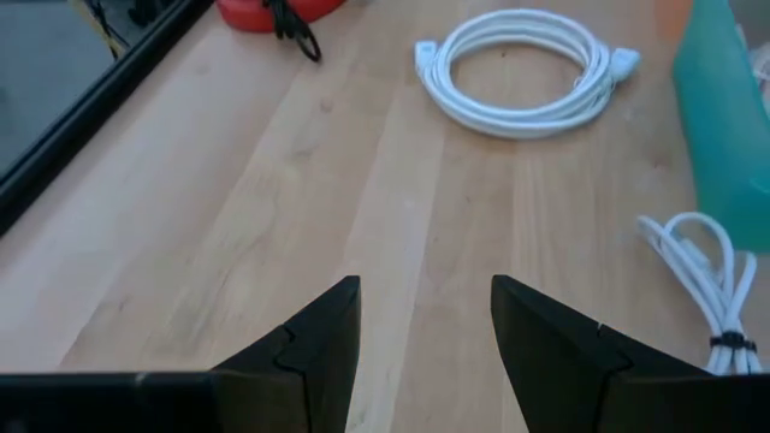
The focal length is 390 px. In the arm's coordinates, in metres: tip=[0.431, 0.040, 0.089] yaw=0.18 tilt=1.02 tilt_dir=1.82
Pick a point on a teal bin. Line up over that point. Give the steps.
Teal bin: pixel (726, 122)
Spot straight below the gripper: (434, 384)
Gap right in the image ≈ 0.158 m
Gap up in the image ≈ 0.108 m
Image right, in the arm's axes = (cos(yaw), sin(yaw)) = (cos(0.18), sin(0.18)) = (0.984, 0.179)
Image up, in the arm's axes = (-sin(yaw), cos(yaw)) = (-0.179, 0.984)
Move = gap right · image right + gap up · image up = 0.158 · (0.984, 0.179) + 0.108 · (-0.179, 0.984) = (0.136, 0.135) m
Target = tip + move = (0.431, 0.040) + (0.136, 0.135) = (0.567, 0.175) m
Length of the move = √(0.136² + 0.135²) = 0.192 m
Lined up before the move (within 0.02 m)? 0.192 ≥ 0.02, so no
